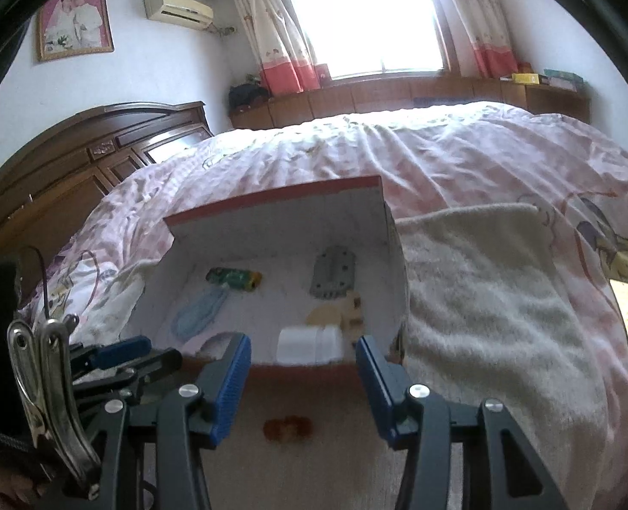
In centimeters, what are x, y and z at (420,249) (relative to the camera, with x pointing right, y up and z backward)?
(11.7, 0.8, -27.3)

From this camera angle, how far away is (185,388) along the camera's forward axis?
0.071m

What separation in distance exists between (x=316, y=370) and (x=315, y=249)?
0.565ft

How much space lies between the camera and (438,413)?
0.062 metres

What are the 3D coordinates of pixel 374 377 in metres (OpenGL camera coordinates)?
(0.023, -0.044, -0.087)

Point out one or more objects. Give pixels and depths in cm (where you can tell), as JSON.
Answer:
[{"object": "dark headboard", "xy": [77, 164]}, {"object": "cream towel", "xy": [483, 302], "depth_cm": 20.1}]

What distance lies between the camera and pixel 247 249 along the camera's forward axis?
0.324m

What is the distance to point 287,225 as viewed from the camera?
11.43 inches

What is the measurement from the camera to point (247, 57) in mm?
2105

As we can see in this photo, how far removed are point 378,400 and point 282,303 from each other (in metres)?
0.191

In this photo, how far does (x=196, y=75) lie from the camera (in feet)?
5.523

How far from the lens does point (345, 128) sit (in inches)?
24.02

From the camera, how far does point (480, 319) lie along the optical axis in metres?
0.190

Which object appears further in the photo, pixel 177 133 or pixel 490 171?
pixel 177 133

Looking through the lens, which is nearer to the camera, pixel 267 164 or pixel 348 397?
pixel 348 397

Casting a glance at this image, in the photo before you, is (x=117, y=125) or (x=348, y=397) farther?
(x=117, y=125)

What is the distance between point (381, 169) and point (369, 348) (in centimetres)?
35.8

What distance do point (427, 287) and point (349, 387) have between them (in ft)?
0.393
